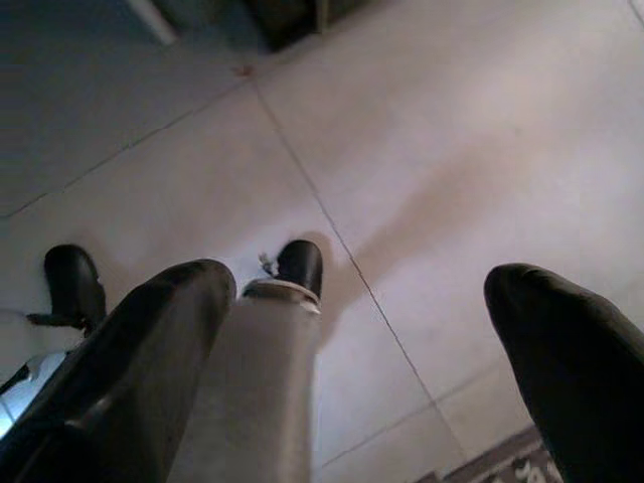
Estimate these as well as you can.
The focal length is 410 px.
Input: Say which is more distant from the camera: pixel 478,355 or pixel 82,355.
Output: Pixel 478,355 is more distant.
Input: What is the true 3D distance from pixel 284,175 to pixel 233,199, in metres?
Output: About 0.084 m.
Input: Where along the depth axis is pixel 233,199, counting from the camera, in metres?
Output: It's about 0.616 m away.
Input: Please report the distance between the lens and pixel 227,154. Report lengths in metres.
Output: It's about 0.613 m away.
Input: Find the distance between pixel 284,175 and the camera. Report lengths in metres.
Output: 0.615 m, roughly.
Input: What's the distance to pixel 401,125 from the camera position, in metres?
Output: 0.611 m, roughly.
